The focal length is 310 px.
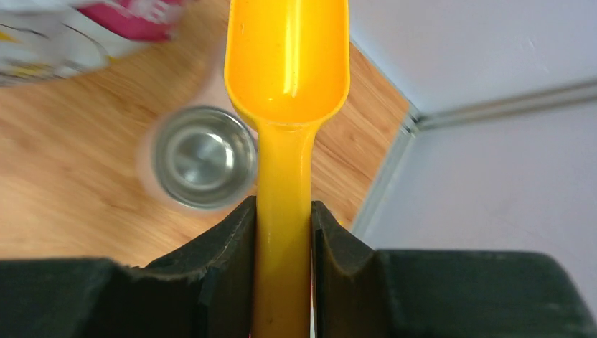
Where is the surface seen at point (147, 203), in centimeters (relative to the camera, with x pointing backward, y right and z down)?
(-40.7, -20.1, 4.6)

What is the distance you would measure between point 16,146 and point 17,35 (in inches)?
8.22

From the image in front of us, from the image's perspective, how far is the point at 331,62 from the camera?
0.493ft

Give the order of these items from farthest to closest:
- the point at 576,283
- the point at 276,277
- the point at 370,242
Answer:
the point at 370,242, the point at 576,283, the point at 276,277

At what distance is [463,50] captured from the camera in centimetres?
50.2

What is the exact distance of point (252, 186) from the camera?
0.429 metres

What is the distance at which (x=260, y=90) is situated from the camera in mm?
149

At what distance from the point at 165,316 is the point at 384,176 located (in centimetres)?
62.2

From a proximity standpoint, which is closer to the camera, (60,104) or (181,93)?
(60,104)

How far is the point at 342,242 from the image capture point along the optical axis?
90 mm

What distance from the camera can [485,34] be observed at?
0.461 metres

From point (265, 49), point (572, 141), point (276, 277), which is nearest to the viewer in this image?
point (276, 277)

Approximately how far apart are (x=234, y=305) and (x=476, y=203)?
506 millimetres

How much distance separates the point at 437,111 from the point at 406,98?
7.2cm

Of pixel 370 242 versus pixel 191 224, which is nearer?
pixel 191 224

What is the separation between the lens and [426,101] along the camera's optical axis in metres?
0.644

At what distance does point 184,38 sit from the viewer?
437 millimetres

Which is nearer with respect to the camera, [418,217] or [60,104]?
[60,104]

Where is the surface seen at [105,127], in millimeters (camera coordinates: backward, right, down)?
(-387, -245, -53)

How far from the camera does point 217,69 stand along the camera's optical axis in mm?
410

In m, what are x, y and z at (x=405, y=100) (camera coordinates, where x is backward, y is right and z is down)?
(-0.648, 0.227, -0.145)

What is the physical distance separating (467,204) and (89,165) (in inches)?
21.74

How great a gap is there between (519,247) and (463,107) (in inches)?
11.96
